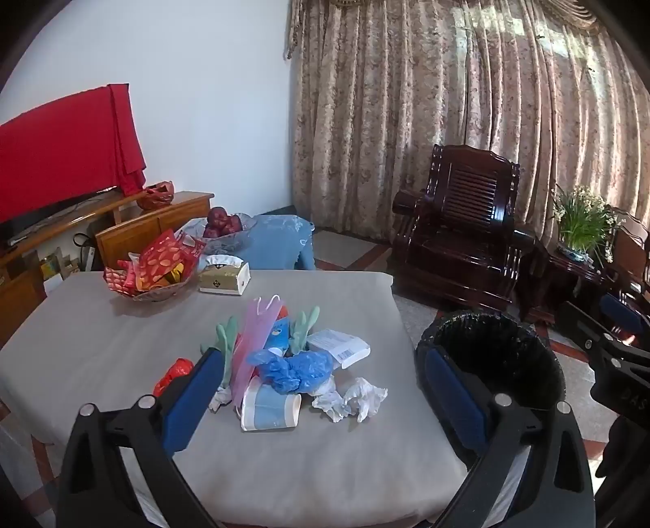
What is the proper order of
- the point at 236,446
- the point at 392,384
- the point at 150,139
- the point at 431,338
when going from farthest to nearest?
the point at 150,139 > the point at 431,338 > the point at 392,384 > the point at 236,446

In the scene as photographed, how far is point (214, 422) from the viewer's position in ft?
0.978

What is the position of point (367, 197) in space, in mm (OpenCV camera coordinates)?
(390, -726, 2176)

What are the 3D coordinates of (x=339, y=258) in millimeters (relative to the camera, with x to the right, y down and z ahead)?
(110, -146, 1962)

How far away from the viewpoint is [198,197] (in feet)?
4.525

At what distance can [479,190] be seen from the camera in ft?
4.861

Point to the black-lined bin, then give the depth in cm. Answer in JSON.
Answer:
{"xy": [508, 349], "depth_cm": 45.1}

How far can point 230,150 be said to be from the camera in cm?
188.3

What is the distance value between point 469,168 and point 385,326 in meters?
1.629

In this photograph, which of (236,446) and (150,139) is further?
(150,139)

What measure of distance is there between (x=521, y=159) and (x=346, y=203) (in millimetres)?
1653

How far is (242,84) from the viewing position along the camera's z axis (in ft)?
5.460

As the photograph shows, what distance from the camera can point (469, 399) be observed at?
7.0cm

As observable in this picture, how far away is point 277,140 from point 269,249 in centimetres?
200.6

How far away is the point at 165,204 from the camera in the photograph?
1233 mm

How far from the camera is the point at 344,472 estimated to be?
0.247 metres

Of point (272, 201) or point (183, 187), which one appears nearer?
point (183, 187)

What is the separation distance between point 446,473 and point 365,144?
2277 millimetres
